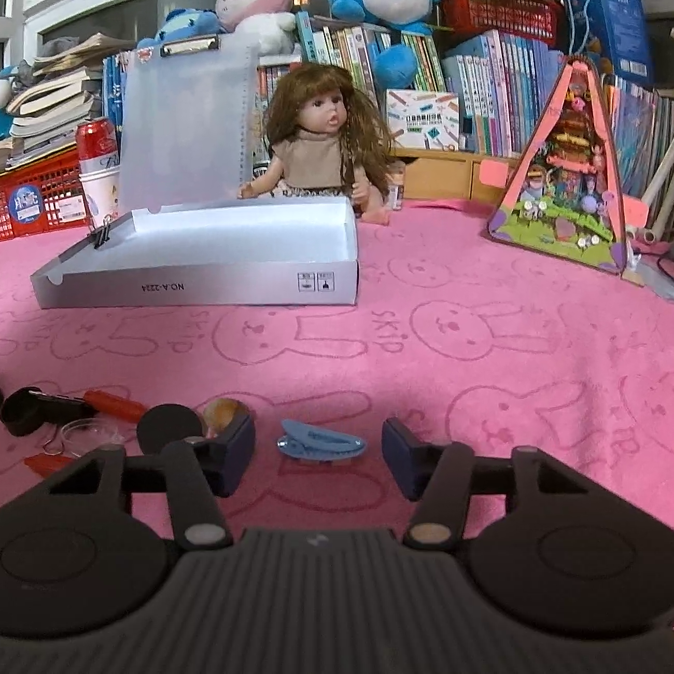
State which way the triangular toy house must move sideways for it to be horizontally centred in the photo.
left
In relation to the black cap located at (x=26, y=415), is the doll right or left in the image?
right
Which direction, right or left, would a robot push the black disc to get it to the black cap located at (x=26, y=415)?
left
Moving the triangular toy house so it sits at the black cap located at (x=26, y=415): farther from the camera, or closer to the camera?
closer
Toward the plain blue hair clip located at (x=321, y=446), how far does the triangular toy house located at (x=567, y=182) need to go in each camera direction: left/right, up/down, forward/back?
left: 28.6 centimetres / down: 22.2 centimetres / back: 19.4 centimetres
